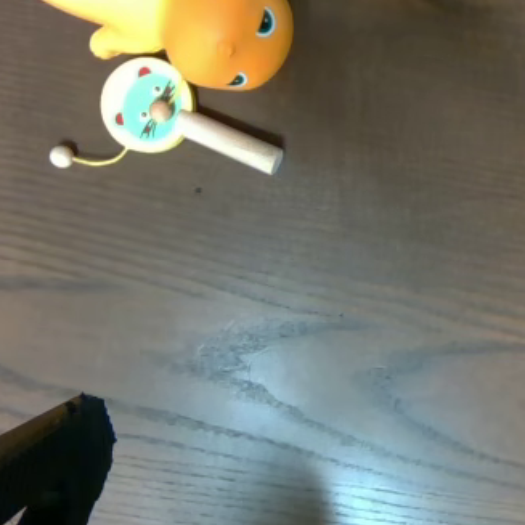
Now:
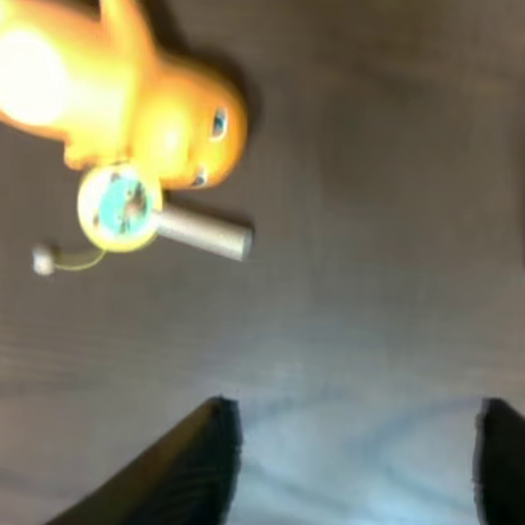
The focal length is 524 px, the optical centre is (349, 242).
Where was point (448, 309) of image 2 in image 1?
[476, 251]
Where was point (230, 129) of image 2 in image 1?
[279, 27]
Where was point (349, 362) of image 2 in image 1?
[368, 293]
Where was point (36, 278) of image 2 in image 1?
[51, 170]
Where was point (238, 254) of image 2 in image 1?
[267, 170]
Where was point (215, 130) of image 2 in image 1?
[264, 26]
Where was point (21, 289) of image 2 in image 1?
[35, 180]
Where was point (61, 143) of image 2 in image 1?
[91, 25]
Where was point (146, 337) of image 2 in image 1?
[162, 245]
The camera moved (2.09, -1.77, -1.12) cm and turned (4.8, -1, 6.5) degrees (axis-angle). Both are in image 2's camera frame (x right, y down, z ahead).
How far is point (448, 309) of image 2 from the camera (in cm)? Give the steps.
In image 1: (476, 251)
Lens distortion: small
With the camera's turn undone = (476, 251) rotated by (-4.8, 1, -6.5) degrees = (489, 280)
Parallax in x = 489 − 448 = 41 px
Pixels from centre = 489 − 349 = 140 px
Depth = (focal length × move right − pixels from centre × move ahead) ÷ parallax = (524 × 2.09 − 140 × (-1.12)) ÷ 41 = (1095.16 − (-156.8)) ÷ 41 = 1251.96 ÷ 41 = 30.5 cm
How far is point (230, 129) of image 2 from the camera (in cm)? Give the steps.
In image 1: (279, 27)
Lens distortion: small
With the camera's turn undone = (279, 27) rotated by (-4.8, 1, -6.5) degrees = (270, 85)
Parallax in y = 85 − 129 = -44 px
Pixels from centre = 85 − 242 = -157 px
Depth = (focal length × move down − pixels from centre × move ahead) ÷ parallax = (524 × (-1.77) − (-157) × (-1.12)) ÷ (-44) = (-927.48 − 175.84) ÷ (-44) = -1103.32 ÷ (-44) = 25.1 cm
